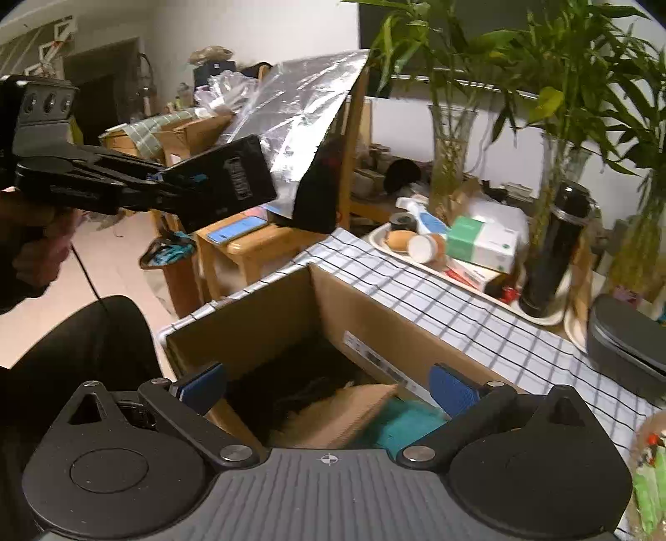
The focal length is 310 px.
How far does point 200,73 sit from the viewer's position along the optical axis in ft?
4.77

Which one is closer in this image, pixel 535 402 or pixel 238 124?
pixel 535 402

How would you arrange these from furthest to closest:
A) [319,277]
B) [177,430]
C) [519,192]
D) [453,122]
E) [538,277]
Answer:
[519,192]
[453,122]
[538,277]
[319,277]
[177,430]

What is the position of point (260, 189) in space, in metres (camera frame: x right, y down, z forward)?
(-0.049, -0.070, 0.208)

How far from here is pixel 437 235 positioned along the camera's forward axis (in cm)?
58.2

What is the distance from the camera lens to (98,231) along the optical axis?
6.386 ft

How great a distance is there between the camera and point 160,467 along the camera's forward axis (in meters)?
0.05

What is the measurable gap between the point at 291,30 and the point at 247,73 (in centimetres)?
51.3

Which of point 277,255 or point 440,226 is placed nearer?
point 440,226

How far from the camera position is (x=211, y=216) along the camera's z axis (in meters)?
0.20

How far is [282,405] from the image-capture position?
27.8 cm

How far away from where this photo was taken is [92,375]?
29.7 centimetres

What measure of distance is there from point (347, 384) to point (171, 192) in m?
0.23

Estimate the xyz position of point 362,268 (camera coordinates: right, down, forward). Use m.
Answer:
(0.060, -0.040, 0.594)

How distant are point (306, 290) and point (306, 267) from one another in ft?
0.08

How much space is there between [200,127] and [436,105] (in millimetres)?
765

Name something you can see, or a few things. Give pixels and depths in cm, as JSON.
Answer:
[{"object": "cardboard box", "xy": [292, 315], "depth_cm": 32.0}, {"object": "checked cloth", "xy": [437, 298], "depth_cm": 51.8}]

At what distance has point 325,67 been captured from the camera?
2.489 ft
